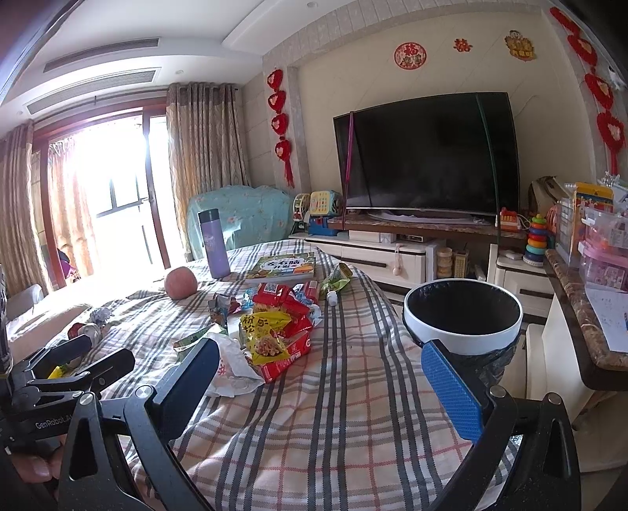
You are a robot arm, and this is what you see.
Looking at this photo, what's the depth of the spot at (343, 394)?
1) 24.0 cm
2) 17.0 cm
1) 24.0 cm

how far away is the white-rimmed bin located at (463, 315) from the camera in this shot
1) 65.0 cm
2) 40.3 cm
2) 40.3 cm

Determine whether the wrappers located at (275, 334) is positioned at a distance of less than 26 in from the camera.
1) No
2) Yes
2) Yes

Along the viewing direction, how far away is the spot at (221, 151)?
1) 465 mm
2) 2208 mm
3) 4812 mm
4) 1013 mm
2) 2208 mm

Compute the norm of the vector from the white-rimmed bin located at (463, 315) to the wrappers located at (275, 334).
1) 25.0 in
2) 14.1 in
2) 14.1 in

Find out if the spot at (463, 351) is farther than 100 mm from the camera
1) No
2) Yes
2) Yes

